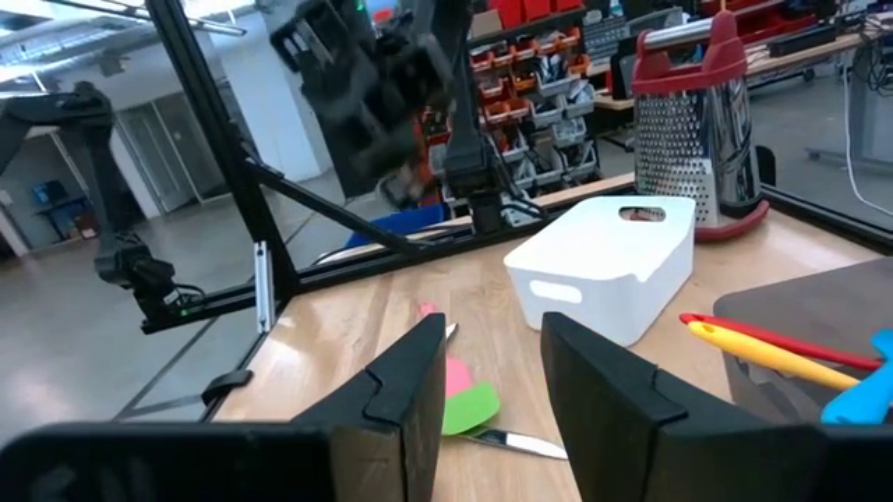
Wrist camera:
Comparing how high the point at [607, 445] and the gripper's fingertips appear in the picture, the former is lower.
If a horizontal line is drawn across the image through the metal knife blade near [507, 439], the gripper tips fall above it.
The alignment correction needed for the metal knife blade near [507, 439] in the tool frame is 0.036 m to the right and 0.210 m down.
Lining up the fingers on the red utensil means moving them 0.199 m to the right and 0.090 m down.
